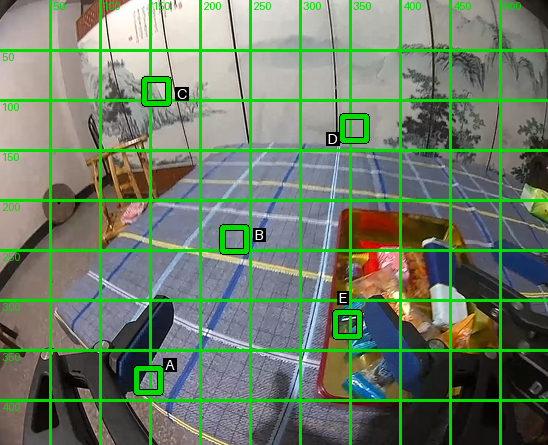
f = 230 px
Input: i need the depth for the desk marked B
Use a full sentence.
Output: Seen from the camera, the desk marked B lies at a depth of 13.4 inches.
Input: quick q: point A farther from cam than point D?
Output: No
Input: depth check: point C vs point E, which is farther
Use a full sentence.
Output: Of point C and point E, the camera is farther from point C.
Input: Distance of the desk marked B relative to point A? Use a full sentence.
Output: Point A and the desk marked B sit about 9.1 inches from each other.
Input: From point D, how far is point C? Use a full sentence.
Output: The estimated distance from point C to point D is 50.4 inches.
